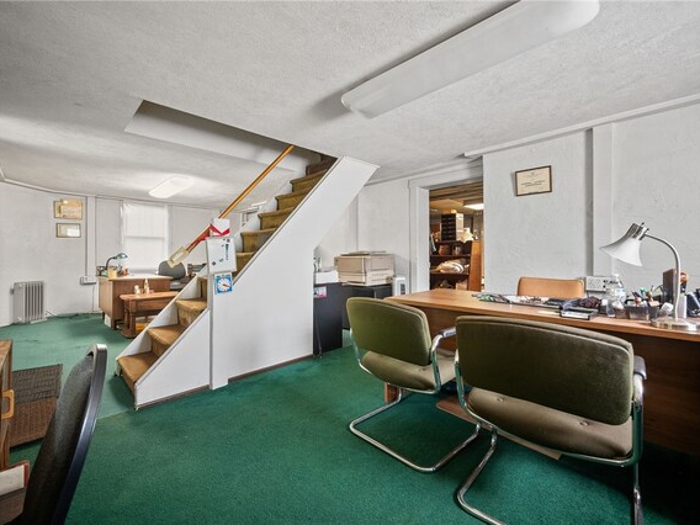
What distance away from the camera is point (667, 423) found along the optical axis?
161cm

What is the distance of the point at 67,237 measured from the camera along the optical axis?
6073 millimetres

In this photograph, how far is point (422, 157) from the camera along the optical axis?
3.93m

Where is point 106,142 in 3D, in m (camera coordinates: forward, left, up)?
(3.36, 2.52, 1.25)

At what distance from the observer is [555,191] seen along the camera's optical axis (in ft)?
10.6

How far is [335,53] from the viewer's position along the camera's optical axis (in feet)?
6.17

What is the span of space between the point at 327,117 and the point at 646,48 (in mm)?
2110

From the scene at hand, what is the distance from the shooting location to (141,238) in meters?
6.96

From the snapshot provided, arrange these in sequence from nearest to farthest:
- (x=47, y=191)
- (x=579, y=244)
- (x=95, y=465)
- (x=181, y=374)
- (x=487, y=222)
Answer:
(x=95, y=465) < (x=181, y=374) < (x=579, y=244) < (x=487, y=222) < (x=47, y=191)

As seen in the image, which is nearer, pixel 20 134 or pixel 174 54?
pixel 174 54

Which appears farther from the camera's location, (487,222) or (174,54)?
(487,222)

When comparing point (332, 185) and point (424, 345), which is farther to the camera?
point (332, 185)

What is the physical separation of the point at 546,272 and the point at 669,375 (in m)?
1.84

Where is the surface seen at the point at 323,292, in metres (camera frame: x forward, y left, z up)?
(3.77, 0.31, -0.35)

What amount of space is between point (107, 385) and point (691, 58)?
493 cm

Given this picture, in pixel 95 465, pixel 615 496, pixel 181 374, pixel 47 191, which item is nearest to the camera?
pixel 615 496

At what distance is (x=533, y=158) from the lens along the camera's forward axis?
3.37m

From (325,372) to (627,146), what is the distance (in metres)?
3.40

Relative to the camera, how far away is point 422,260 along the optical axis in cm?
476

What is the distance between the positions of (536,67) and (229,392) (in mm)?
3287

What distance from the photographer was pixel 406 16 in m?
1.60

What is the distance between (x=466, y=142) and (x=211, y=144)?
2817 mm

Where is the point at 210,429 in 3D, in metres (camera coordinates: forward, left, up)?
(2.15, 0.93, -1.11)
